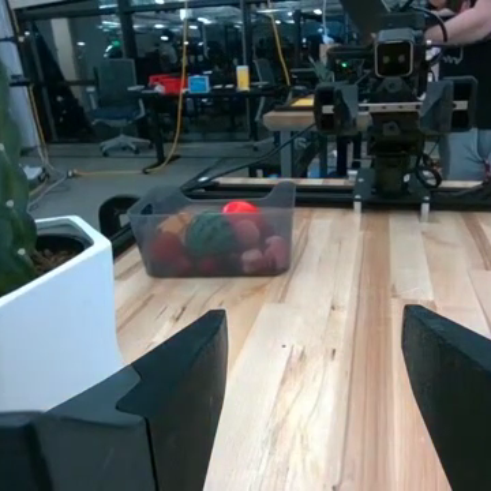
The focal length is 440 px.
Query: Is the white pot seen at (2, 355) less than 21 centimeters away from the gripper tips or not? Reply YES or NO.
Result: YES.
